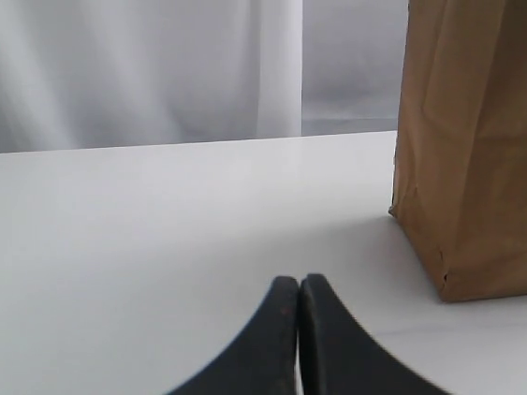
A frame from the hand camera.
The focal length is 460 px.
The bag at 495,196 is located 240 millimeters from the end effector's fingertips.
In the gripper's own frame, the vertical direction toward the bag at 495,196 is down.
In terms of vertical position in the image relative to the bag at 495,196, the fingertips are further down.
